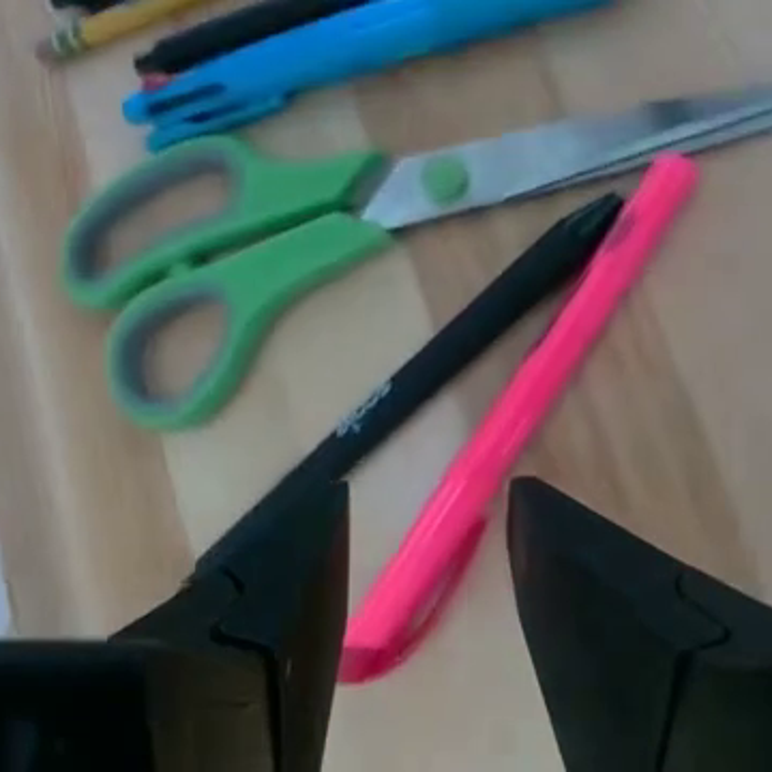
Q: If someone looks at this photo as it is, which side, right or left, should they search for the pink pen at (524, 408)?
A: right
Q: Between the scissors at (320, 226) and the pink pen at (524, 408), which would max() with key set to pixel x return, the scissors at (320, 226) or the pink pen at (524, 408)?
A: the pink pen
